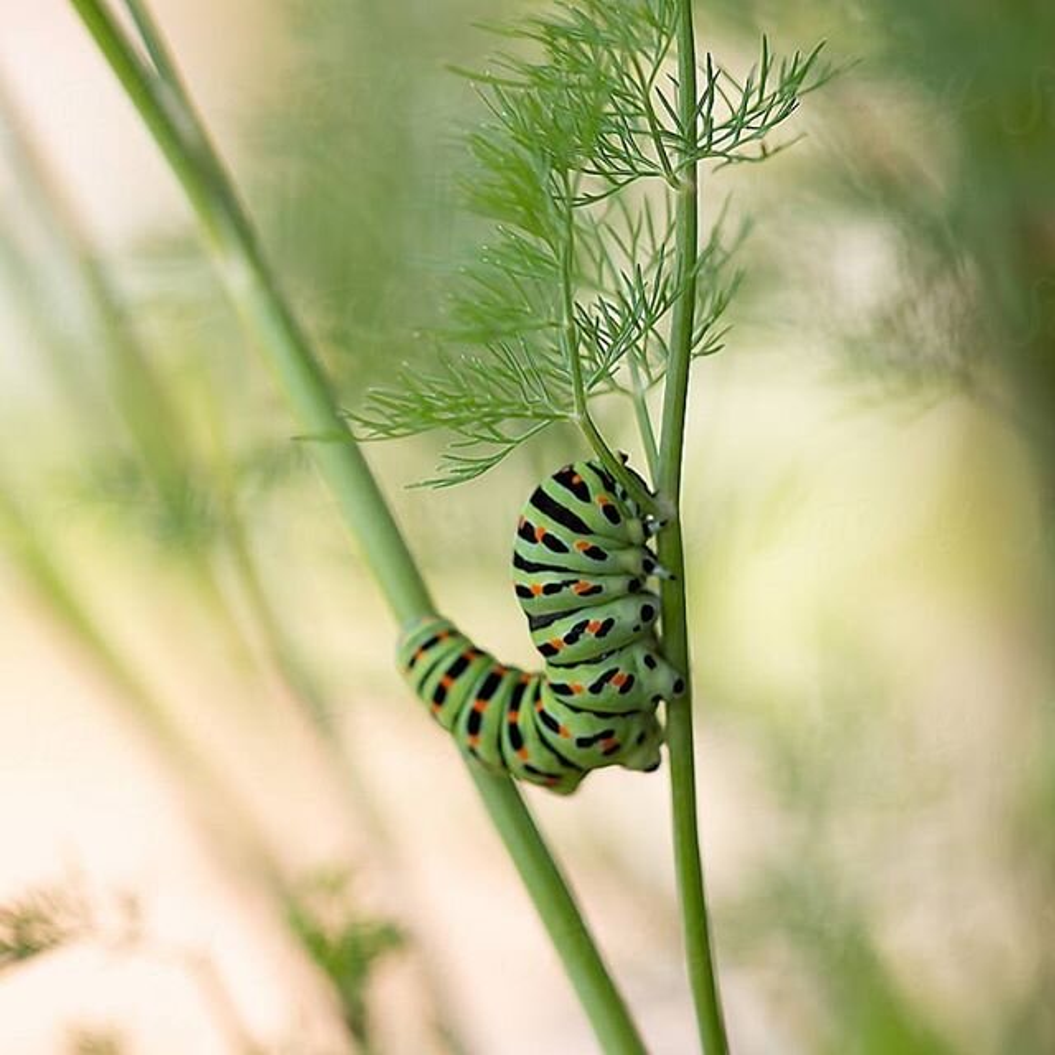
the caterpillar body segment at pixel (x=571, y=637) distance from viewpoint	6.5 in
